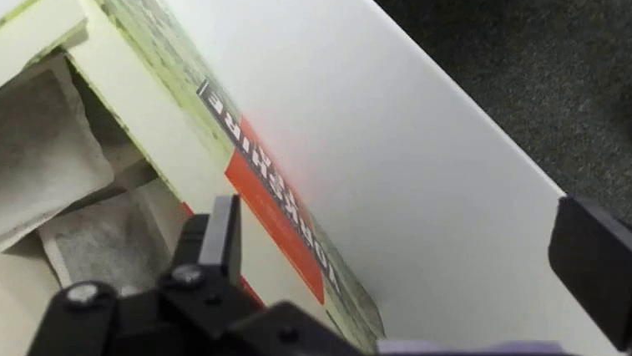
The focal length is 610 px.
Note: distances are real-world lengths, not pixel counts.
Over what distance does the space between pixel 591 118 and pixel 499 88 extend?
0.730 feet

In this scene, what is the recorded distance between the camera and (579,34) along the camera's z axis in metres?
1.33

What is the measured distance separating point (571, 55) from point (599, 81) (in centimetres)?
8.8

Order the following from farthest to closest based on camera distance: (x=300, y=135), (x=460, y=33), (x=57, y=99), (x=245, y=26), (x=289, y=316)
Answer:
(x=460, y=33)
(x=300, y=135)
(x=245, y=26)
(x=57, y=99)
(x=289, y=316)

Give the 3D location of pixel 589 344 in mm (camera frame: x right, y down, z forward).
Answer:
(180, 109, 417)

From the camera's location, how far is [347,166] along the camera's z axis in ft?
1.18

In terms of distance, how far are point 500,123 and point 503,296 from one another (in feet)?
3.39

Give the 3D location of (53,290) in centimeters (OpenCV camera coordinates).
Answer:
(-13.7, 5.8, 31.6)

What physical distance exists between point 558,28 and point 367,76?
1126 mm

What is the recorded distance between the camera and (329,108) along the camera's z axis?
1.136 ft

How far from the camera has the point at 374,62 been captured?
0.34m

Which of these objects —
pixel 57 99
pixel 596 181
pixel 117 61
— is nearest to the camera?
pixel 117 61

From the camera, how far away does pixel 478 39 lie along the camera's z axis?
1.31m

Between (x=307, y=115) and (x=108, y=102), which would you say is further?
(x=307, y=115)

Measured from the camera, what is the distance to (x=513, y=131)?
1378 mm

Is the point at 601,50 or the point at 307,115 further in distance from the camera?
the point at 601,50

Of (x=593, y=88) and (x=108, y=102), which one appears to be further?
(x=593, y=88)

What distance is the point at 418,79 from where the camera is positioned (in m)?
0.34

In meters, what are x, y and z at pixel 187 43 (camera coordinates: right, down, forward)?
(-0.066, -0.069, 0.308)

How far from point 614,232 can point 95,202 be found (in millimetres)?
244

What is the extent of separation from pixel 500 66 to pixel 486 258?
1032 millimetres

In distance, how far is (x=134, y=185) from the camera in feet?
0.99

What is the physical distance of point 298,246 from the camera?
0.27 meters
